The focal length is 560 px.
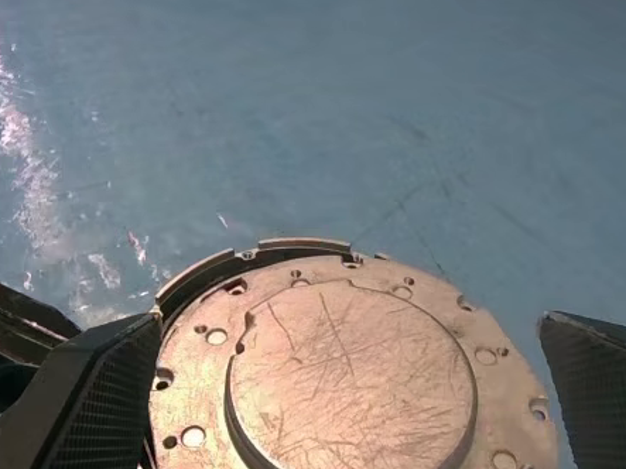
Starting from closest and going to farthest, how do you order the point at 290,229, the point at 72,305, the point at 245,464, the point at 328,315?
the point at 245,464 → the point at 328,315 → the point at 72,305 → the point at 290,229

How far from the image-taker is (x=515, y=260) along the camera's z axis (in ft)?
0.712

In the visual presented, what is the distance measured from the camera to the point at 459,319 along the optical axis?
0.139 meters

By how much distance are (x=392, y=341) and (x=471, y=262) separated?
9.9 centimetres

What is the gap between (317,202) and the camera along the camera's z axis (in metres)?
0.234

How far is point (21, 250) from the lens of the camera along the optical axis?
0.205m

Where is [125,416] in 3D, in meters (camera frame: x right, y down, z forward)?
(-0.028, 0.027, 0.080)

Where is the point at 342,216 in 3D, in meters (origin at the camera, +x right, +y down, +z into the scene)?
(0.012, -0.007, 0.229)

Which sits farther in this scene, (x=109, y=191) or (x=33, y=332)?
(x=109, y=191)

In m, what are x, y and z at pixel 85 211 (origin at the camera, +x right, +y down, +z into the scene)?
(-0.092, -0.009, 0.222)

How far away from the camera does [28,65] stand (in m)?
0.298

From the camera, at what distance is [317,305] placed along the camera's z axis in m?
0.134

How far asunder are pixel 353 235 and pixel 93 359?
15.5 cm

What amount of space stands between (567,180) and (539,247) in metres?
0.049

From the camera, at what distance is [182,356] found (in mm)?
130

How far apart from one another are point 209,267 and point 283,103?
148mm

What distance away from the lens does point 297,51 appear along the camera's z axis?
322mm

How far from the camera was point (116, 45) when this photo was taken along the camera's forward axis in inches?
12.43

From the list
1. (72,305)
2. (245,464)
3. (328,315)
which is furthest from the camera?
(72,305)

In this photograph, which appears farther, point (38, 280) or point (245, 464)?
point (38, 280)

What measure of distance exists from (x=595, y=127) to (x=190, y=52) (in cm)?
21.6

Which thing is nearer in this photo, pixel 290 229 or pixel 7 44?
pixel 290 229

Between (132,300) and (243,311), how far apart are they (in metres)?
0.070
